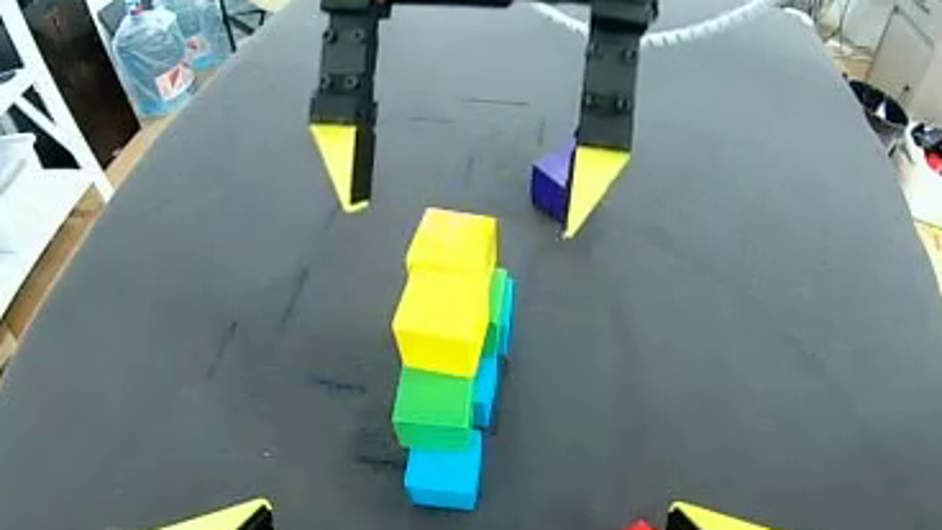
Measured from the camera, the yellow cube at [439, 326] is twenty centimetres away.
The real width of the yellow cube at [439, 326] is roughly three centimetres.
